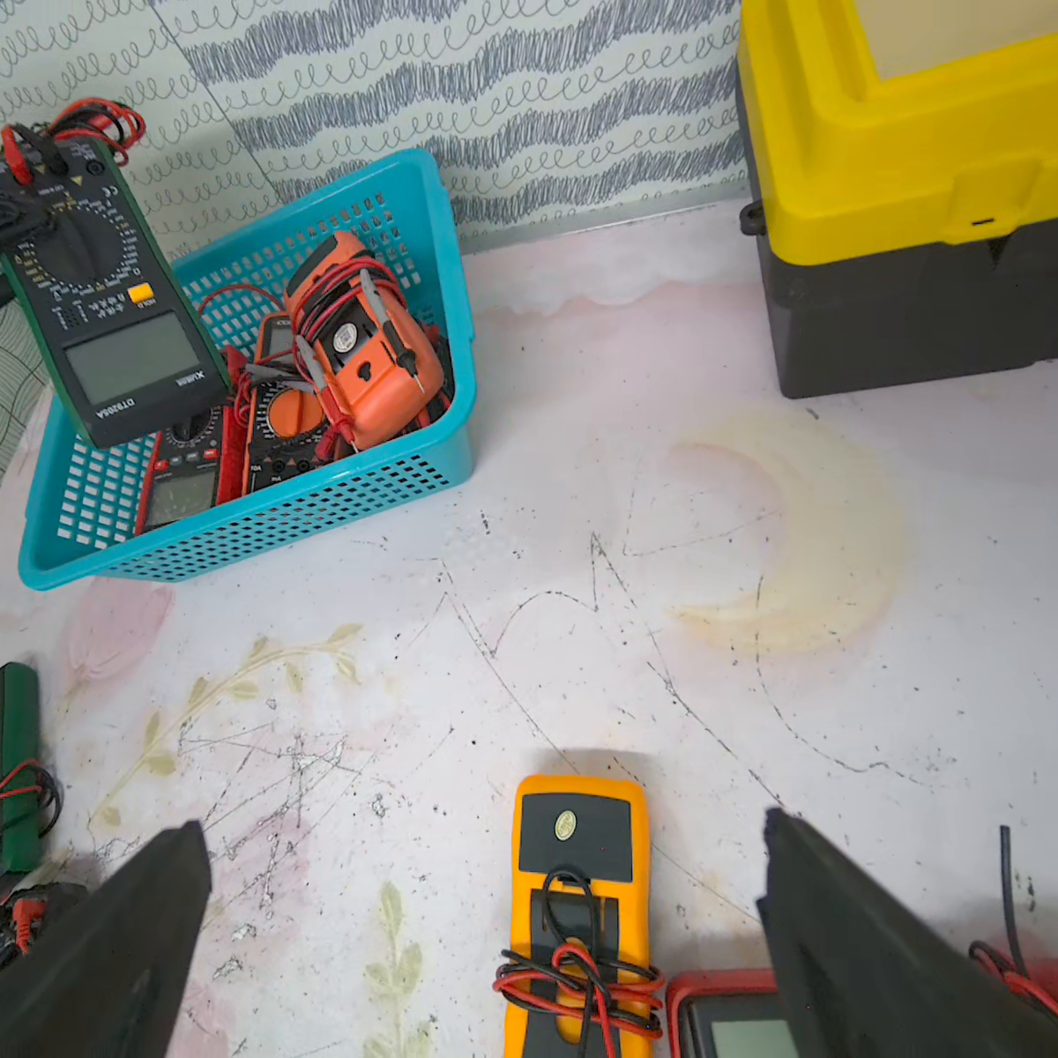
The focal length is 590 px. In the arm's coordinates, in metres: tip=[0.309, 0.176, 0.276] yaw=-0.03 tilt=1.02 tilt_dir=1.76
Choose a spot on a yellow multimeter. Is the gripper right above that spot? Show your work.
Yellow multimeter: at (584, 828)
Going straight down, the gripper lands at: (632, 874)
Gap right in the image ~ -0.022 m
Gap up in the image ~ 0.018 m
Image right, in the arm's axes = (cos(yaw), sin(yaw)) = (cos(-0.03), sin(-0.03)) = (1.000, -0.030)
Image up, in the arm's axes = (-sin(yaw), cos(yaw)) = (0.030, 1.000)
Move = gap right * image right + gap up * image up = -0.022 * (1.000, -0.030) + 0.018 * (0.030, 1.000) = (-0.021, 0.019) m
Goal = tip + move = (0.309, 0.176) + (-0.021, 0.019) = (0.288, 0.195) m
Length of the move = sqrt((-0.021)**2 + 0.019**2) = 0.028 m
Lined up (within 0.02 m)? 0.028 >= 0.02, so no
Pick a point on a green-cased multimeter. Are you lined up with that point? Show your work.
Green-cased multimeter: at (137, 368)
Going straight down, the gripper lands at: (632, 874)
Gap right in the image ~ -0.237 m
Gap up in the image ~ 0.235 m
Image right, in the arm's axes = (cos(yaw), sin(yaw)) = (cos(-0.03), sin(-0.03)) = (1.000, -0.030)
Image up, in the arm's axes = (-sin(yaw), cos(yaw)) = (0.030, 1.000)
Move = gap right * image right + gap up * image up = -0.237 * (1.000, -0.030) + 0.235 * (0.030, 1.000) = (-0.230, 0.242) m
Goal = tip + move = (0.309, 0.176) + (-0.230, 0.242) = (0.079, 0.418) m
Length of the move = sqrt((-0.230)**2 + 0.242**2) = 0.334 m
Lined up (within 0.02 m)? 0.334 >= 0.02, so no
